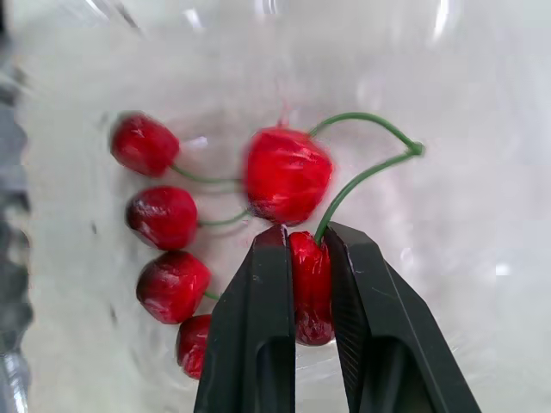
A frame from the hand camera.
Input: What's the range from the camera to the surface at 241,107?
Output: 16.7 centimeters
Input: Estimate depth: the surface at 263,247.
Output: 8.1 centimeters
Input: Is the surface at 390,241 in excess of 40 centimeters from the lens?
Output: No
Input: how far away is the surface at 26,238 from the camera in this shot
Output: 16.8 centimeters
Input: Find the distance between the surface at 347,97 and the camera.
Output: 16.5 centimeters
